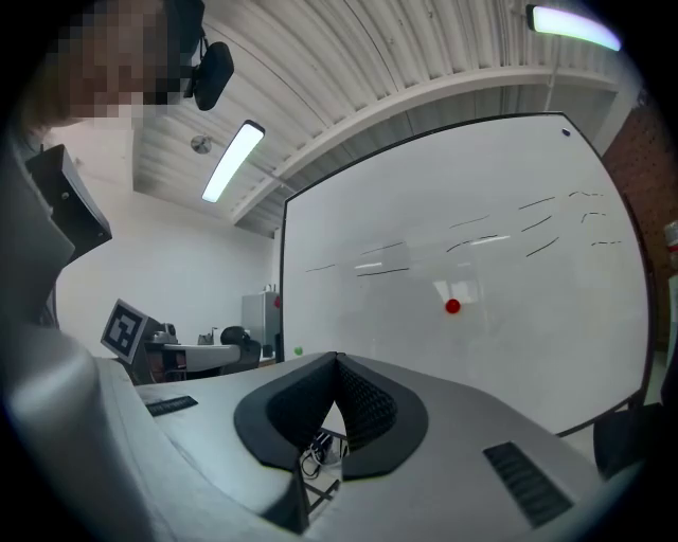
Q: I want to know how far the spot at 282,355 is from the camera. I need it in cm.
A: 61.5 centimeters.
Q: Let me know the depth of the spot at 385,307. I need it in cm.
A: 44.6 centimeters.
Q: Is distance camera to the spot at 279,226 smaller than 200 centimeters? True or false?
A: False.
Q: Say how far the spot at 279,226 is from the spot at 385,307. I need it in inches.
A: 148.7 inches.
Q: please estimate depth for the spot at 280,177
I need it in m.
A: 1.988 meters.
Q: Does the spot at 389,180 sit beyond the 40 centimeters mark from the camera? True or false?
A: True.
